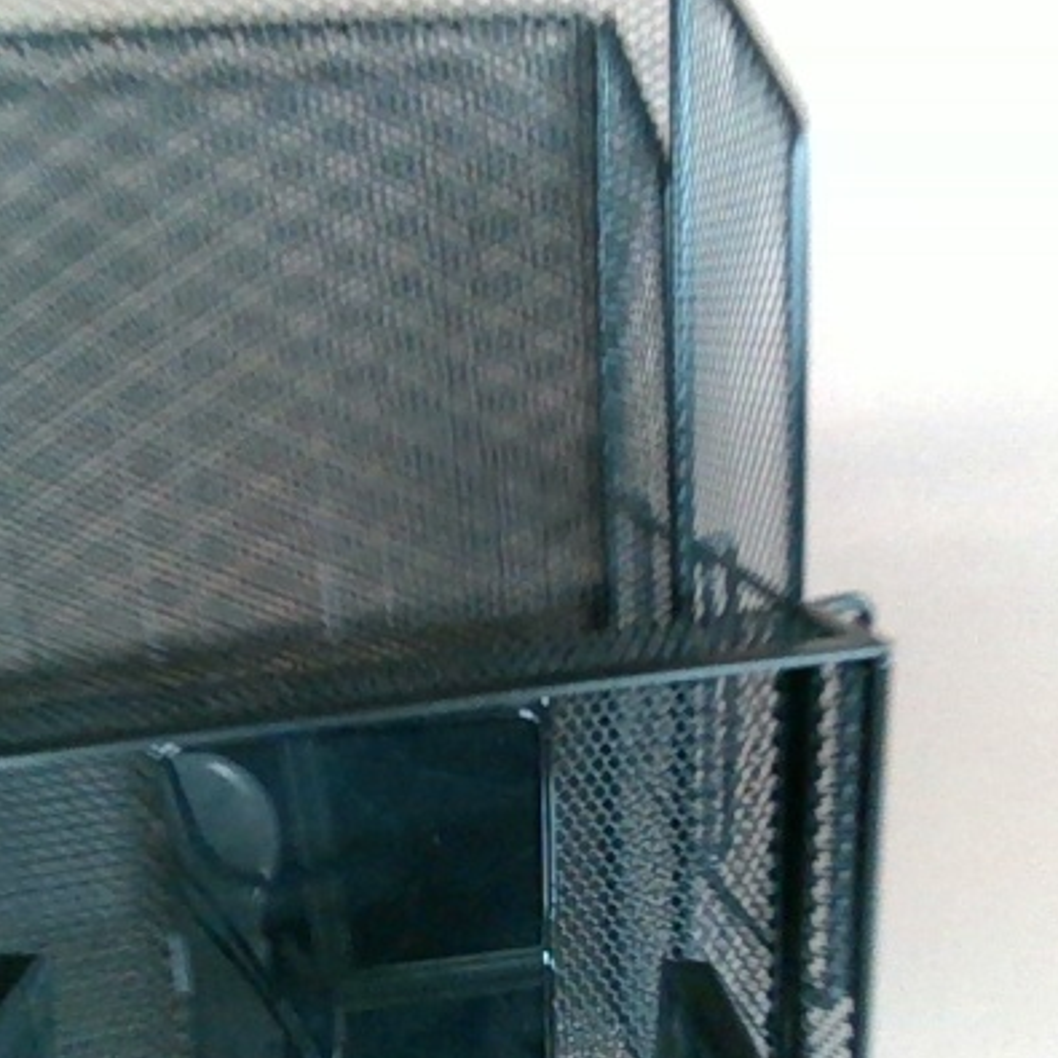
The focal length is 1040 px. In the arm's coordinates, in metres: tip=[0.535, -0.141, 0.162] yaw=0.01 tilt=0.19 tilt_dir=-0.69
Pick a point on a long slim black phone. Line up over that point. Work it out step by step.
Long slim black phone: at (373, 957)
Going straight down, the gripper lands at: (350, 901)
Gap right in the image ≈ 0.005 m
Gap up in the image ≈ -0.012 m
Image right, in the arm's axes = (cos(yaw), sin(yaw)) = (cos(0.01), sin(0.01)) = (1.000, 0.010)
Image up, in the arm's axes = (-sin(yaw), cos(yaw)) = (-0.010, 1.000)
Move = gap right × image right + gap up × image up = 0.005 × (1.000, 0.010) + (-0.012) × (-0.010, 1.000) = (0.005, -0.012) m
New position = tip + move = (0.535, -0.141) + (0.005, -0.012) = (0.540, -0.153) m
Distance to move = √(0.005² + (-0.012)²) = 0.013 m
Already lined up (within 0.02 m)? 0.013 < 0.02, so yes
